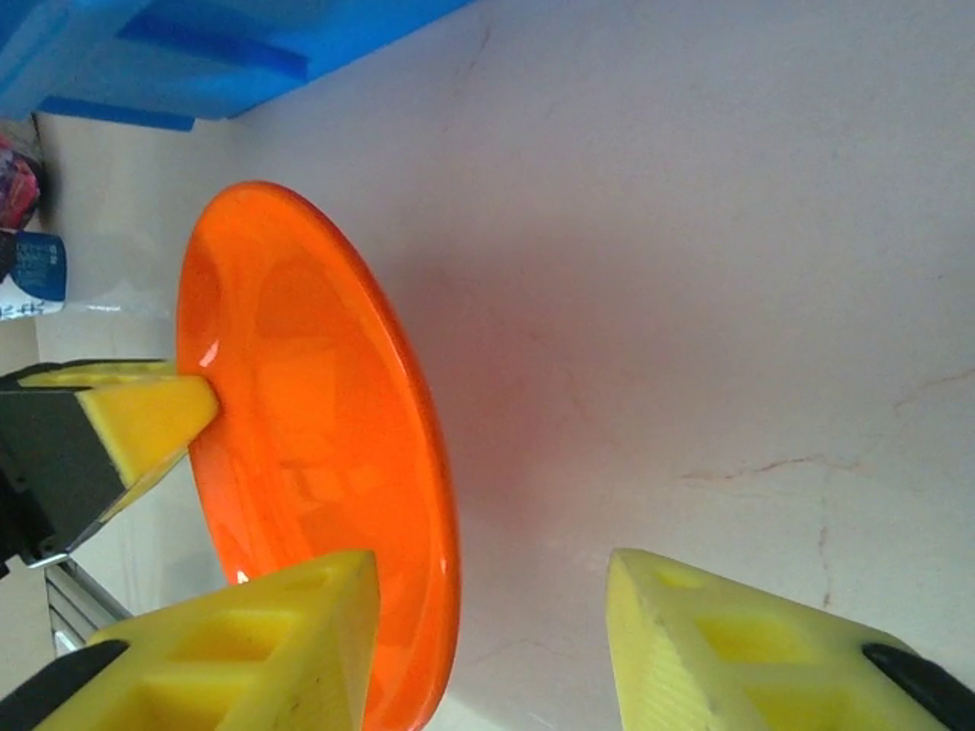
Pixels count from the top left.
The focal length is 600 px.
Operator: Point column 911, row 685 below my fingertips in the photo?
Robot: yes
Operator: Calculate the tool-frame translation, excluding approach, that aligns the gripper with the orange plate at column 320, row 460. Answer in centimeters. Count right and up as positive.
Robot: -5.2, -3.5
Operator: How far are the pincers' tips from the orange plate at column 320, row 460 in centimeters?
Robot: 10.1
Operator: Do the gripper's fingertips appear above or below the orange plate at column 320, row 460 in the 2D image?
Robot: below
